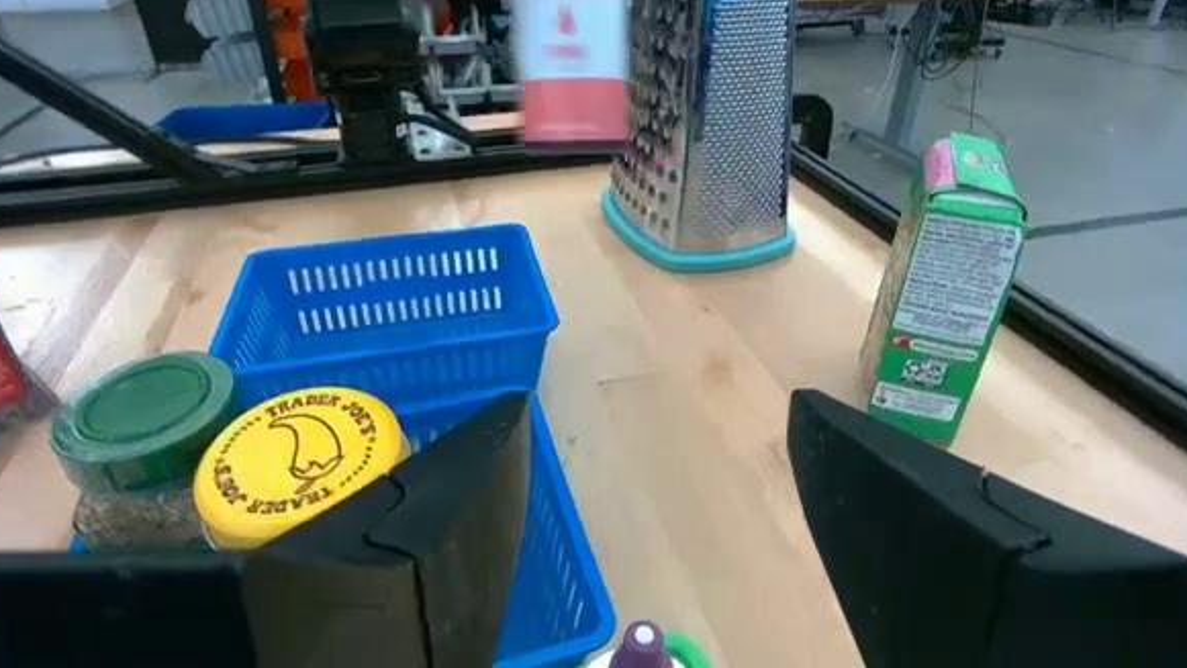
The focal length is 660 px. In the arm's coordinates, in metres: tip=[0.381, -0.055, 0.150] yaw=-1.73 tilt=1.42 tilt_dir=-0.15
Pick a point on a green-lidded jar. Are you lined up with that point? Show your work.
Green-lidded jar: at (137, 425)
Where the gripper would land, going straight down: below the picture
Error right in the picture ≈ -0.131 m
Error up in the picture ≈ 0.047 m
Picture right, in the arm's axes = (cos(yaw), sin(yaw)) = (cos(-1.73), sin(-1.73)) = (-0.159, -0.987)
Picture up, in the arm's axes = (-sin(yaw), cos(yaw)) = (0.987, -0.159)
Move = error right × picture right + error up × picture up = -0.131 × (-0.159, -0.987) + 0.047 × (0.987, -0.159) = (0.067, 0.122) m
Target = tip + move = (0.381, -0.055) + (0.067, 0.122) = (0.448, 0.067) m
Distance to move = √(0.067² + 0.122²) = 0.139 m
Lined up (within 0.02 m)? 0.139 ≥ 0.02, so no
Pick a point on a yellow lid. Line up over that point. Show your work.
Yellow lid: at (311, 444)
Where the gripper would land, going straight down: below the picture
Error right in the picture ≈ -0.082 m
Error up in the picture ≈ 0.040 m
Picture right, in the arm's axes = (cos(yaw), sin(yaw)) = (cos(-1.73), sin(-1.73)) = (-0.159, -0.987)
Picture up, in the arm's axes = (-sin(yaw), cos(yaw)) = (0.987, -0.159)
Move = error right × picture right + error up × picture up = -0.082 × (-0.159, -0.987) + 0.040 × (0.987, -0.159) = (0.053, 0.075) m
Target = tip + move = (0.381, -0.055) + (0.053, 0.075) = (0.434, 0.020) m
Distance to move = √(0.053² + 0.075²) = 0.092 m
Lined up before the move (within 0.02 m)? 0.092 ≥ 0.02, so no
